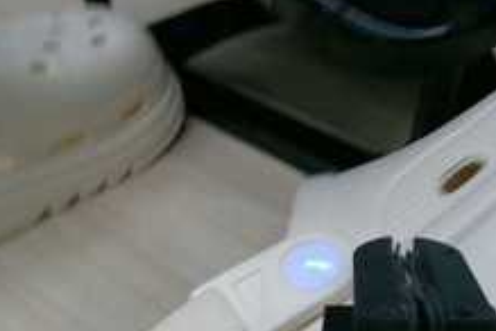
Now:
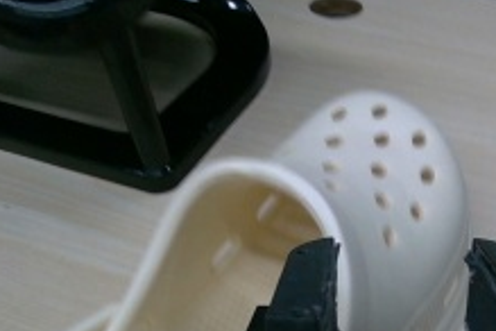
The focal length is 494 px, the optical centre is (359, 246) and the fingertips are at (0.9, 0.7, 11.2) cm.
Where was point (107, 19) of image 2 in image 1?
[453, 51]
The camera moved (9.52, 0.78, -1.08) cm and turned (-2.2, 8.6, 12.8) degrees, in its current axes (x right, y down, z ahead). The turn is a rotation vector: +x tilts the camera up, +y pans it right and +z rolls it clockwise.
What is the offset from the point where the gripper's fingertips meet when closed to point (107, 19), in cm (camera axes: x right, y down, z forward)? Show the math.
Same point in image 1: (453, 51)
Lens distortion: small
Corrected for the turn = (453, 51) rotated by (2.2, -8.6, -12.8) degrees = (332, 23)
Shift in x = 332 − 107 = 225 px
Pixels from centre = 332 − 359 = -27 px
Depth = (focal length × move right − pixels from centre × move ahead) ÷ shift = (494 × 9.52 − (-27) × (-1.08)) ÷ 225 = (4702.88 − 29.16) ÷ 225 = 4673.72 ÷ 225 = 20.8 cm
Right of the camera ≈ -10.7 cm
Down from the camera ≈ -9.7 cm
Offset = (right, down, depth) − fingertips = (-10.7, -9.7, 20.8) − (0.9, 0.7, 11.2) = (-11.6, -10.4, 9.6) cm
Is that point where the fingertips would close? no
